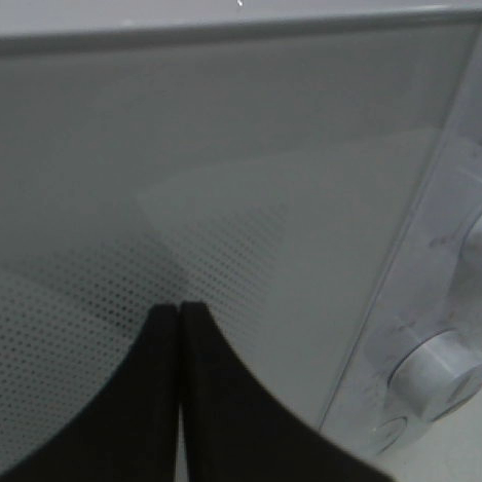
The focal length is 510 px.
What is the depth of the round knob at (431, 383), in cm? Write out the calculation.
Physical size: about 3.4 cm
Opposite edges: (410, 405), (469, 346)
Size in the image = sqrt((469 - 410)^2 + (405 - 346)^2) = 83 px
Distance from the camera = focal length * physical size / size in the image = 510 * 3.4 / 83 = 20.9 cm
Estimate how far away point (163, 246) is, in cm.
11.8
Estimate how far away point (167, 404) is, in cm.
8.1
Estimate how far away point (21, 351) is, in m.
0.12
